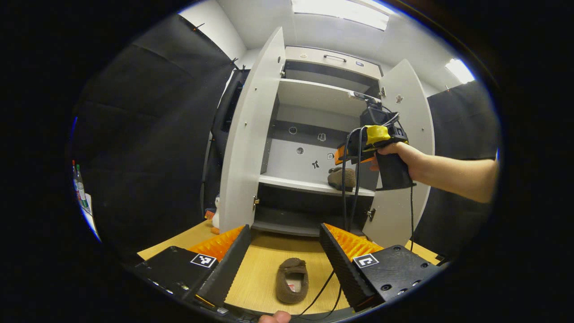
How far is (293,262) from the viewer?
0.361m

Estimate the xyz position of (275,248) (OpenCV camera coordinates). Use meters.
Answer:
(-0.045, 0.383, 0.475)

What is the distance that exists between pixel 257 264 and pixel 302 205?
434 millimetres

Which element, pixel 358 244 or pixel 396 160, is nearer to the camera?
pixel 358 244

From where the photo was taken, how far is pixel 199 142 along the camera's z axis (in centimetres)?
88.6

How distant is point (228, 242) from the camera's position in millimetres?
104

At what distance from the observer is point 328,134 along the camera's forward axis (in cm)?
76.7

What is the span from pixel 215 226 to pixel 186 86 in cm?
97.6

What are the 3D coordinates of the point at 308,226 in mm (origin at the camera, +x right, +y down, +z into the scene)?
(85, 282, 507)

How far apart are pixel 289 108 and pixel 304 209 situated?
0.641 m

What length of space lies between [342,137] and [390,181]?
2.030 feet

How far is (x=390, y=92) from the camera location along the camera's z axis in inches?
16.32

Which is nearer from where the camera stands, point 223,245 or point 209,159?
point 223,245

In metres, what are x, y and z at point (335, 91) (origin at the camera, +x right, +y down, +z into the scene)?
(0.220, -0.362, 0.541)

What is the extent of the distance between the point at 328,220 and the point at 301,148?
44.6 cm

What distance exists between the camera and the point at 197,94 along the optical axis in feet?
2.515

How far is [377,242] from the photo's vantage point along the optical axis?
358mm

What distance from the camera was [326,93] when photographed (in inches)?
22.83

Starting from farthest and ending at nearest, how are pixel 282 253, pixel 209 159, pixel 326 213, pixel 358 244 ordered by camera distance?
pixel 209 159 → pixel 326 213 → pixel 282 253 → pixel 358 244

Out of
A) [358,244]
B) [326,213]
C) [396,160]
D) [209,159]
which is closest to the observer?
[358,244]

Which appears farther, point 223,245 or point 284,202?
point 284,202

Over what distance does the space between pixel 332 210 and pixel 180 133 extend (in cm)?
105.9

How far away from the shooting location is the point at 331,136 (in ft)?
2.514
